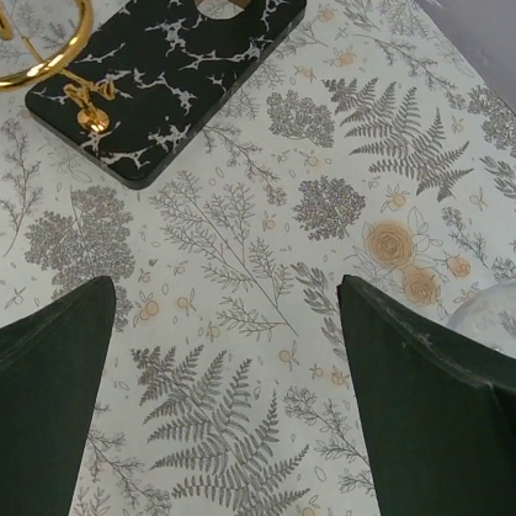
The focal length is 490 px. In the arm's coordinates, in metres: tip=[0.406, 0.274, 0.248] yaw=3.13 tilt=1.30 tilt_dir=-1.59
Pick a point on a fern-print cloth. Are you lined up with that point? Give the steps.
Fern-print cloth: at (366, 158)
Where the gripper would land if lowered straight down: (220, 380)
Error right in the picture ≈ 0.128 m
Error up in the picture ≈ 0.189 m
Picture right, in the arm's axes = (cos(yaw), sin(yaw)) = (cos(3.13), sin(3.13)) = (-1.000, 0.012)
Picture up, in the arm's axes = (-sin(yaw), cos(yaw)) = (-0.012, -1.000)
Move = error right · picture right + error up · picture up = 0.128 · (-1.000, 0.012) + 0.189 · (-0.012, -1.000) = (-0.130, -0.187) m
Goal = tip + move = (0.406, 0.274) + (-0.130, -0.187) = (0.276, 0.087) m
Distance to move = √((-0.130)² + (-0.187)²) = 0.228 m
Lined up (within 0.02 m)? 0.228 ≥ 0.02, so no
